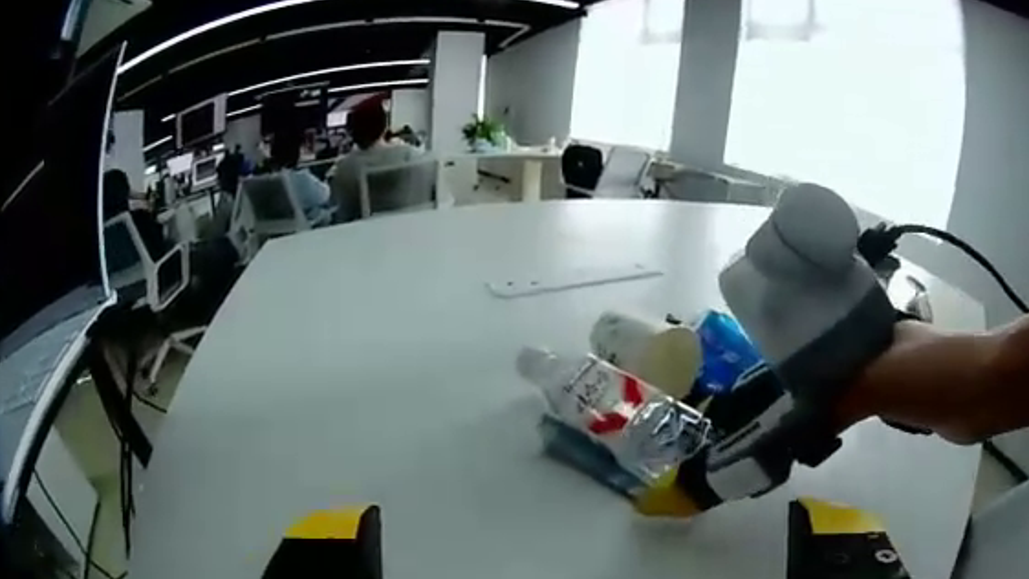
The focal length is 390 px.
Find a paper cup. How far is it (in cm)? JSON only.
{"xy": [658, 350], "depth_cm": 28.4}
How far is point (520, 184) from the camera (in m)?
3.99
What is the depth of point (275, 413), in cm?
27.7
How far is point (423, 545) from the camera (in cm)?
20.4
